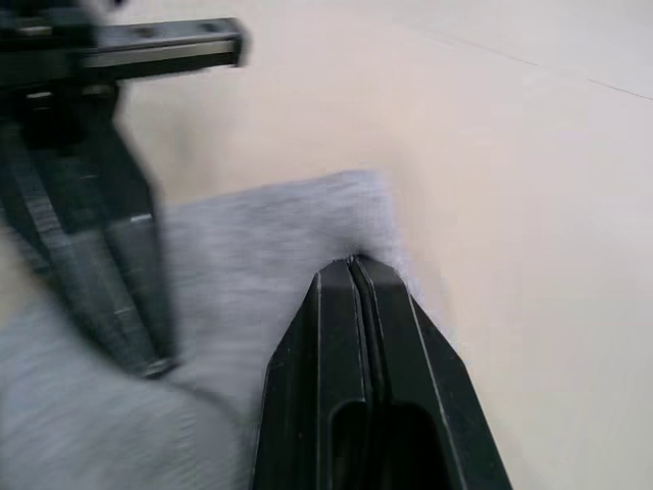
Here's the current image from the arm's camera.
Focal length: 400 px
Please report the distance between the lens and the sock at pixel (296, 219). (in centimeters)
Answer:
10.9 cm from the camera.
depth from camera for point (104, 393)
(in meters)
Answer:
About 0.083 m.
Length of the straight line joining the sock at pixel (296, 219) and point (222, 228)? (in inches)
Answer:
Straight line: 0.8 in.
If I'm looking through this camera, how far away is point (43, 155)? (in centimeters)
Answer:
I'd estimate 10.4 cm.
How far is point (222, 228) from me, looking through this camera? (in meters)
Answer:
Depth: 0.110 m.
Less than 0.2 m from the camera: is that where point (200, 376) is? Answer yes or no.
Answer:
yes
